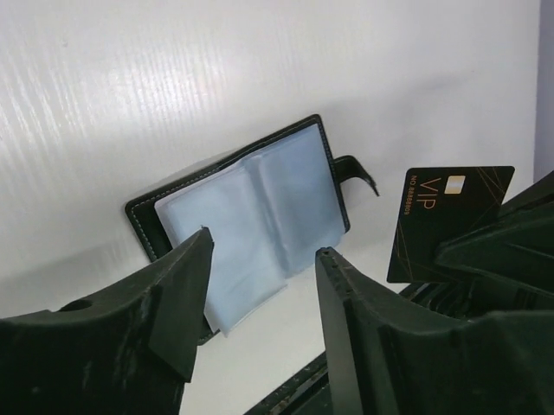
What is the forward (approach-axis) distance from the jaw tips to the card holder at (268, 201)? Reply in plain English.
The forward distance from the fingertips along the approach axis to the card holder is 6.9 centimetres.
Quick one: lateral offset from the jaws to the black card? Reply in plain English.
Lining my fingers up with the black card takes a sideways move of 9.5 centimetres to the right.
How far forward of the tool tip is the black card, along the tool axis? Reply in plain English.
The approach depth from the fingertips to the black card is about 3.7 centimetres.
